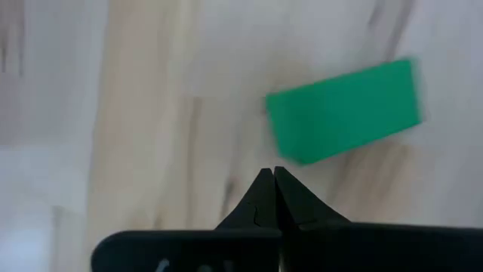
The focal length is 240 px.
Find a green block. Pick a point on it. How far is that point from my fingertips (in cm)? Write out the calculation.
Where the fingertips would meet: pixel (267, 178), depth ~ 10.9 cm
Green block: pixel (330, 115), depth ~ 10.2 cm
Ahead = object depth - fingertip depth = 10.2 - 10.9 = -0.7 cm
Right of the fingertips ~ 2.6 cm
Down from the fingertips ~ -2.7 cm
Straight-line distance = sqrt(ahead**2 + right**2 + down**2) = sqrt((-0.7)**2 + 2.6**2 + (-2.7)**2) = 3.8 cm
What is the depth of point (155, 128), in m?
0.117
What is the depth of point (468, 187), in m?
0.102
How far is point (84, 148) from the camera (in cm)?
12.6
